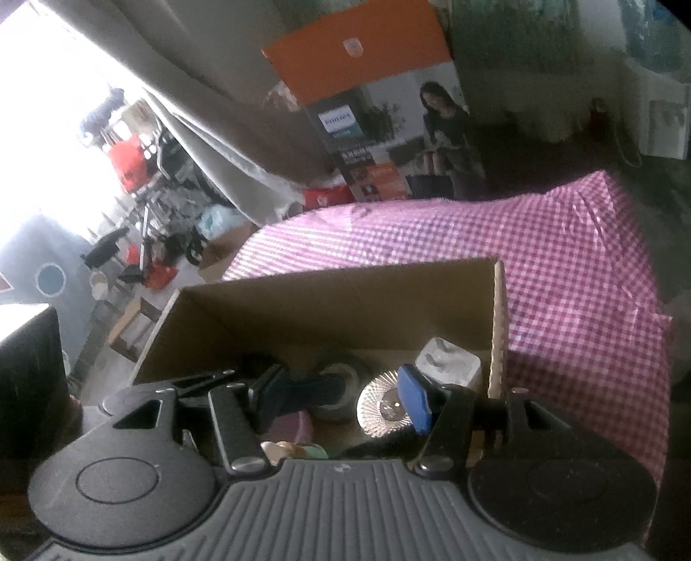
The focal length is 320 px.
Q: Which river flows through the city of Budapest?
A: The Danube
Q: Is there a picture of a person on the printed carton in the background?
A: Yes, the carton shows a picture of a person with dark hair.
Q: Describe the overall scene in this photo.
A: A black gripper is positioned at an open cardboard box holding several small items. Behind it is a pink and white checked cloth, with a large printed carton further back. Bright light comes in on the left, where assorted clutter sits on the floor.
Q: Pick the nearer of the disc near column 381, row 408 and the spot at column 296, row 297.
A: The disc near column 381, row 408 is closer.
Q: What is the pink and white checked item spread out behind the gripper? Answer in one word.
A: Cloth
